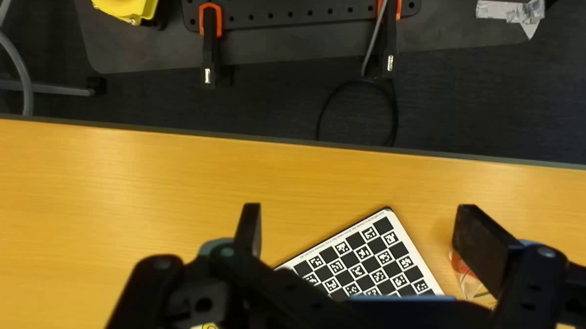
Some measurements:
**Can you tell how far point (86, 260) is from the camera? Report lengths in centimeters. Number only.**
49.4

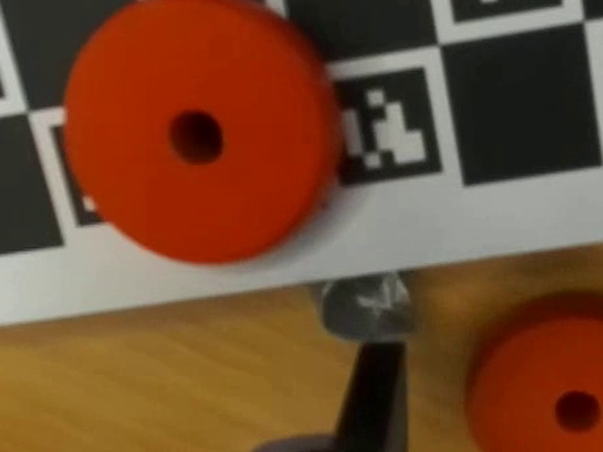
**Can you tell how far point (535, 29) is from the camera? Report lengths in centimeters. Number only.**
12.7

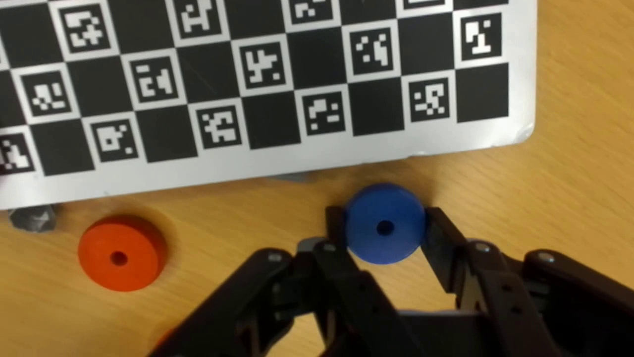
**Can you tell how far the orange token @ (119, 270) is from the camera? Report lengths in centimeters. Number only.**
16.5

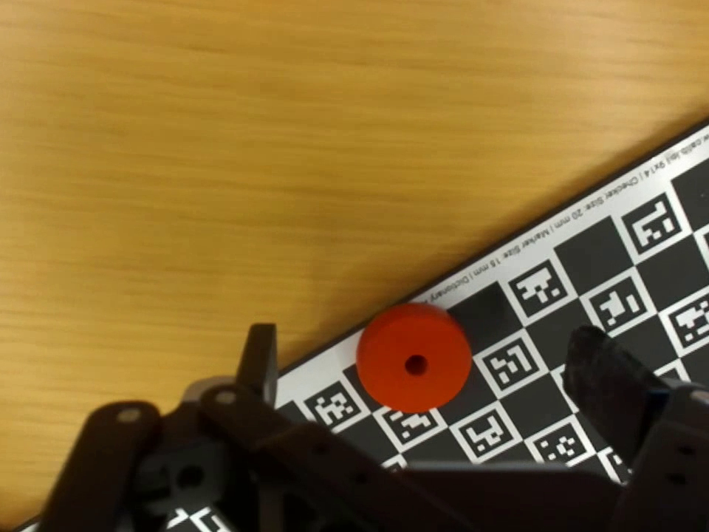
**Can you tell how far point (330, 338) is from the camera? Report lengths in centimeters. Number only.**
18.6

